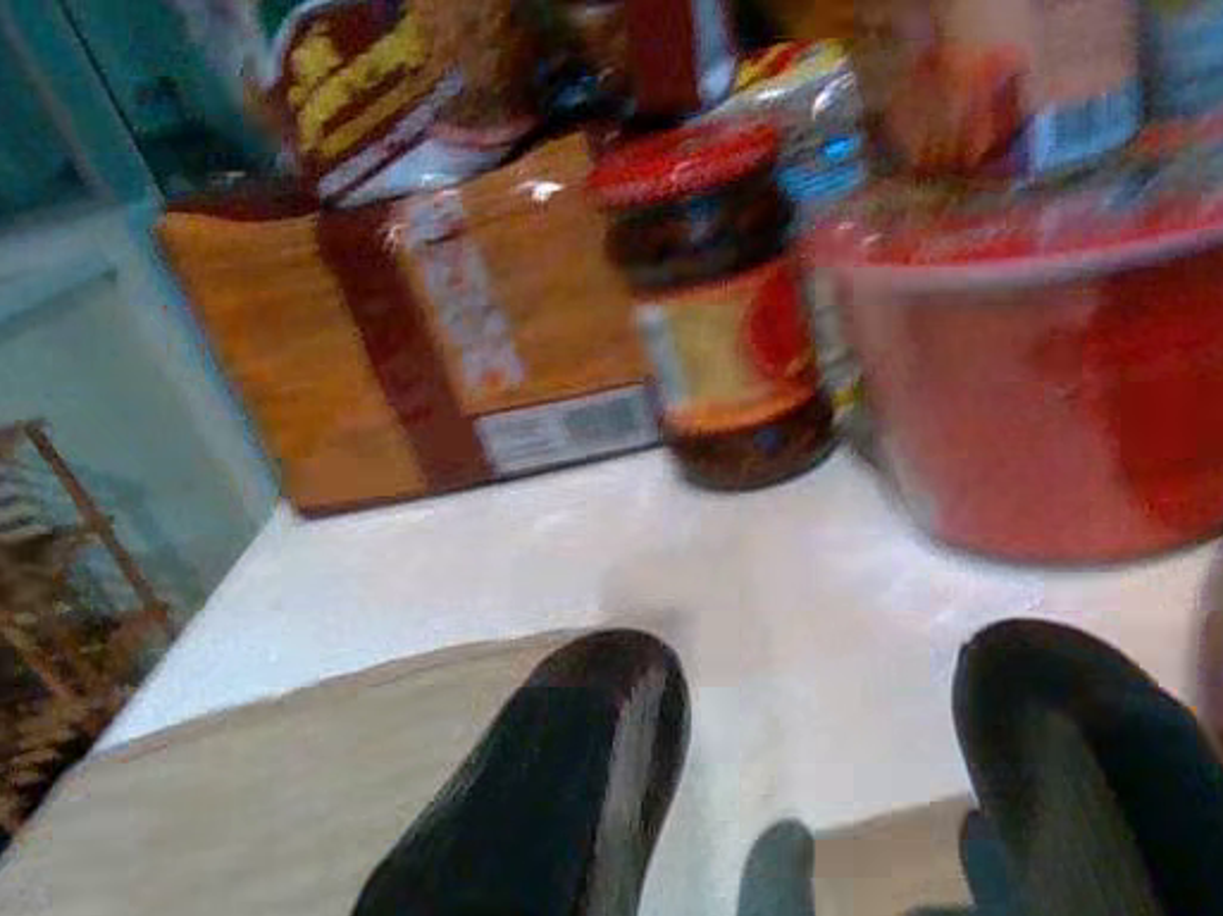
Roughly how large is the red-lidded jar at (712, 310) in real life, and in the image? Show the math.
Actual span ≈ 12.1 cm
Endpoints: (677, 129), (748, 487)
Span in pixels = sqrt((748 - 677)^2 + (487 - 129)^2) = 365 px
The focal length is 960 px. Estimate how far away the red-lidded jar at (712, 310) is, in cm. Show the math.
Distance = focal length * actual span / span in pixels = 960 * 12.1 / 365 = 31.8 cm
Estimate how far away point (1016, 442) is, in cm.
24.1
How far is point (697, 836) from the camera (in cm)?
20.7
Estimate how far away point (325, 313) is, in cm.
36.0
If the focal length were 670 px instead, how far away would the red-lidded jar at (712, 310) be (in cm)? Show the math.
Distance = focal length * actual span / span in pixels = 670 * 12.1 / 365 = 22.2 cm
